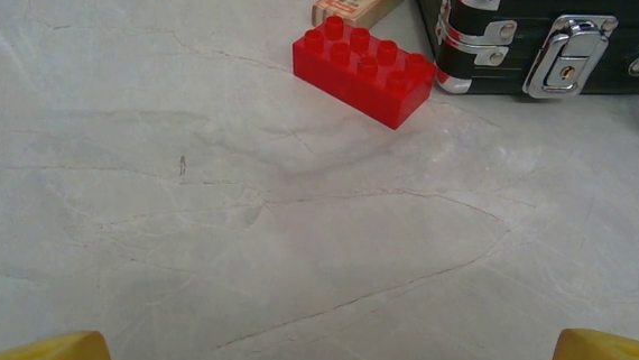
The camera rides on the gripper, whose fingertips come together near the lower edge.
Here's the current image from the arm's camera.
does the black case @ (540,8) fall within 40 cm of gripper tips yes
